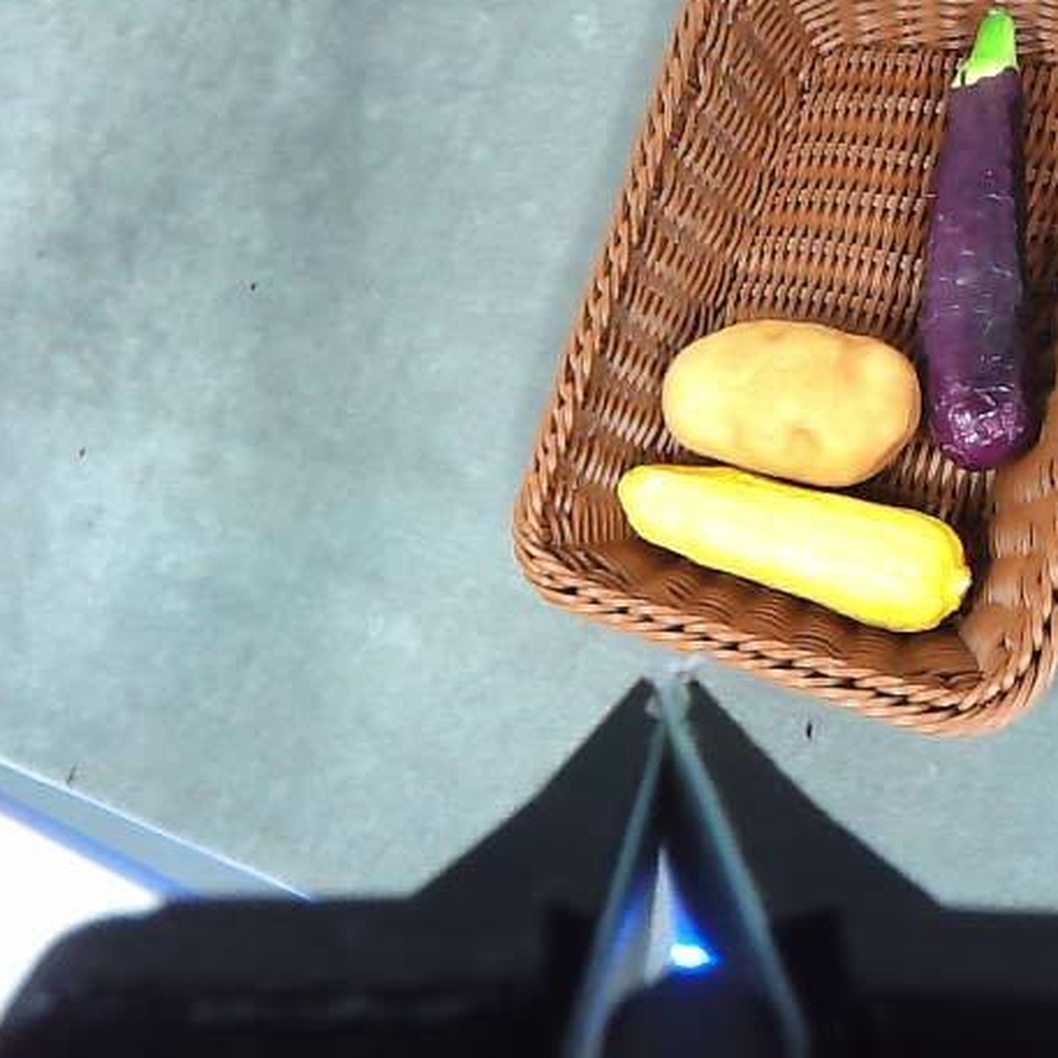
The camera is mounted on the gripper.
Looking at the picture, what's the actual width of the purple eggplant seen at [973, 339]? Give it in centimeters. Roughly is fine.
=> 3 cm.
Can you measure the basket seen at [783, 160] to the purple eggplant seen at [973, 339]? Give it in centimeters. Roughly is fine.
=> 13 cm.
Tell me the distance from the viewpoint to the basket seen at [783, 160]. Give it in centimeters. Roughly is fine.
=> 44 cm.
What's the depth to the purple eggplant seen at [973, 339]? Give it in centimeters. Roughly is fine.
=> 36 cm.
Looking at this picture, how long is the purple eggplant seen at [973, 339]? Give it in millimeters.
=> 155 mm.
